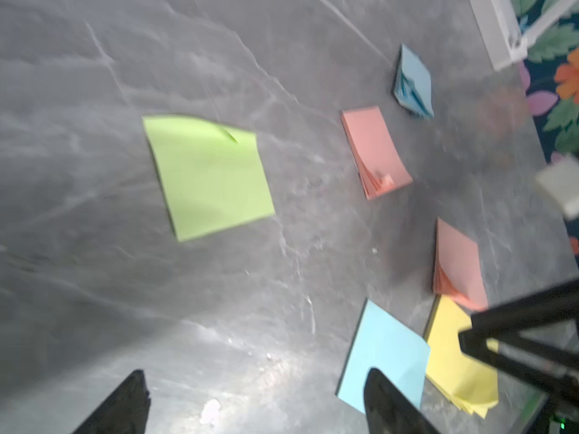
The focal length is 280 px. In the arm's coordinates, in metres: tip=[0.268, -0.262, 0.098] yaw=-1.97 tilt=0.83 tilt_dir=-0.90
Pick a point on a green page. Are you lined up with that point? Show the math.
Green page: at (217, 196)
Spot straight below the gripper: (196, 345)
Offset right in the picture ~ 0.008 m
Offset up in the picture ~ 0.088 m
Picture right, in the arm's axes = (cos(yaw), sin(yaw)) = (cos(-1.97), sin(-1.97)) = (-0.389, -0.921)
Picture up, in the arm's axes = (-sin(yaw), cos(yaw)) = (0.921, -0.389)
Move = offset right * picture right + offset up * picture up = 0.008 * (-0.389, -0.921) + 0.088 * (0.921, -0.389) = (0.078, -0.042) m
Goal = tip + move = (0.268, -0.262) + (0.078, -0.042) = (0.346, -0.304) m
Length of the move = sqrt(0.078**2 + (-0.042)**2) = 0.089 m
Lined up (within 0.02 m)? 0.089 >= 0.02, so no
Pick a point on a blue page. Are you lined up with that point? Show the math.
Blue page: at (388, 348)
Spot straight below the gripper: (196, 345)
Offset right in the picture ~ 0.166 m
Offset up in the picture ~ -0.015 m
Picture right, in the arm's axes = (cos(yaw), sin(yaw)) = (cos(-1.97), sin(-1.97)) = (-0.389, -0.921)
Picture up, in the arm's axes = (-sin(yaw), cos(yaw)) = (0.921, -0.389)
Move = offset right * picture right + offset up * picture up = 0.166 * (-0.389, -0.921) + (-0.015) * (0.921, -0.389) = (-0.078, -0.147) m
Goal = tip + move = (0.268, -0.262) + (-0.078, -0.147) = (0.190, -0.409) m
Length of the move = sqrt((-0.078)**2 + (-0.147)**2) = 0.166 m
Lined up (within 0.02 m)? 0.166 >= 0.02, so no
